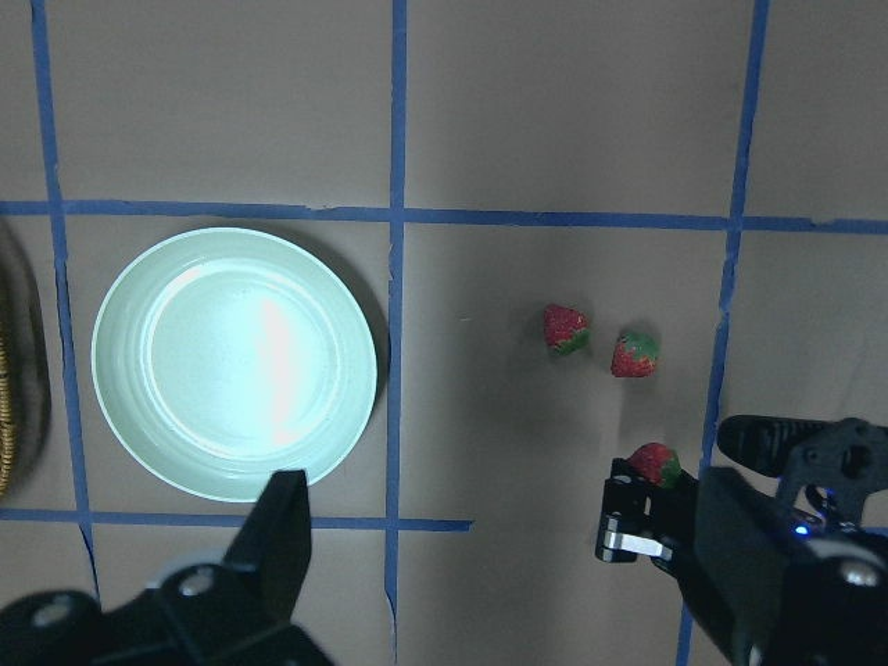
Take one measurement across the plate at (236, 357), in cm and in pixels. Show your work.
True size ≈ 19.7 cm
Opposite edges: (99, 402), (365, 323)
Size in pixels = √((365 - 99)² + (402 - 323)²) = 277 px
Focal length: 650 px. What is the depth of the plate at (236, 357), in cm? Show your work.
Depth = focal length · true size / size in pixels = 650 · 19.7 / 277 = 46.2 cm
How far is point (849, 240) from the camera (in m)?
0.460
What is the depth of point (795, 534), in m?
0.118
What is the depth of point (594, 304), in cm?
46.8
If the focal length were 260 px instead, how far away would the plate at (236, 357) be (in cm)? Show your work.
Depth = focal length · true size / size in pixels = 260 · 19.7 / 277 = 18.5 cm
